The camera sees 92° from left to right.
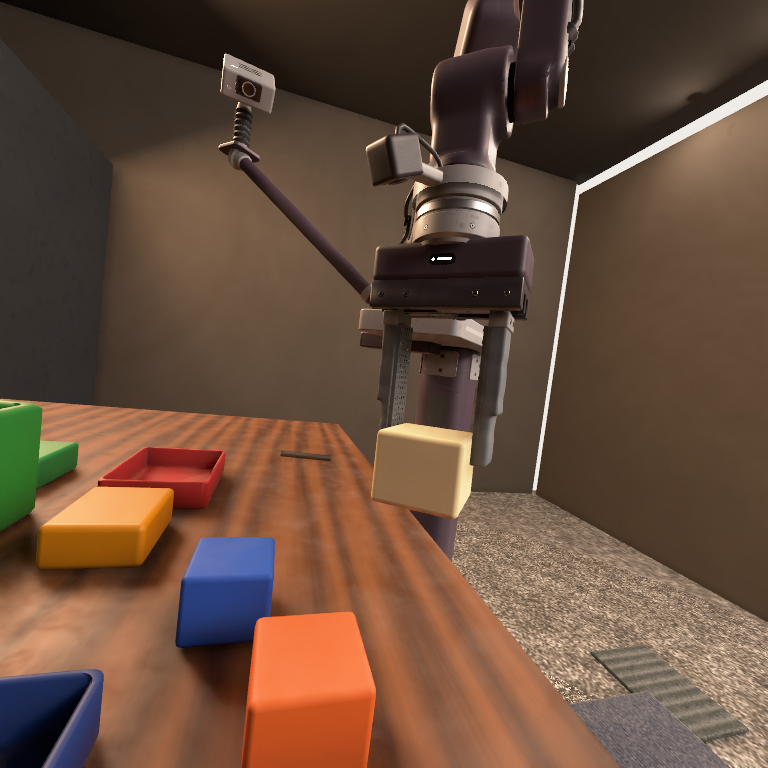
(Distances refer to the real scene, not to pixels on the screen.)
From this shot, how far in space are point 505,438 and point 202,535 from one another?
2.854 meters

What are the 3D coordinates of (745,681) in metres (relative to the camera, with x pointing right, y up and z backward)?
(1.217, -1.001, -1.252)

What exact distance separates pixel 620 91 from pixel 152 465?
2799 millimetres

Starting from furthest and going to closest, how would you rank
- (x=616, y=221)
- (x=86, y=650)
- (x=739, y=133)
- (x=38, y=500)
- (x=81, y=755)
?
(x=616, y=221), (x=739, y=133), (x=38, y=500), (x=86, y=650), (x=81, y=755)

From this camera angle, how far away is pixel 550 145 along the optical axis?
2.564 meters

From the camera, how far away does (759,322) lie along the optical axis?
69.25 inches

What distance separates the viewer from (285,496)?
1.772 ft

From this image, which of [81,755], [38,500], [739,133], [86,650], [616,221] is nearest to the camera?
[81,755]

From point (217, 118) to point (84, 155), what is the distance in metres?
0.799

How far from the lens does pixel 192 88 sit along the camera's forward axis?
7.259 ft

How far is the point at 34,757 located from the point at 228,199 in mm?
2639

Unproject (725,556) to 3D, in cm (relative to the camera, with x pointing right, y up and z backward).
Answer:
(164.4, -83.1, -179.1)

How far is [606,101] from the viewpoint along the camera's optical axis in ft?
6.945

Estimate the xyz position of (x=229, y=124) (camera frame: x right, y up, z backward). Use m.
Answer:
(-0.947, 1.591, -2.280)

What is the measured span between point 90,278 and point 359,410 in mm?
1723

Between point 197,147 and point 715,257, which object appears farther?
point 197,147

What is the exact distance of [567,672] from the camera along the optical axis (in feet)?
3.922

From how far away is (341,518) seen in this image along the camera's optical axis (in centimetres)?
48.9

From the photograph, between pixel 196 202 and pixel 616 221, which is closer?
pixel 196 202

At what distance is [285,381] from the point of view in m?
2.493

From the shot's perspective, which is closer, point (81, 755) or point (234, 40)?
point (81, 755)

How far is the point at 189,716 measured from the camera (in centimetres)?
20.6

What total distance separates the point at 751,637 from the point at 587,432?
1.334 metres
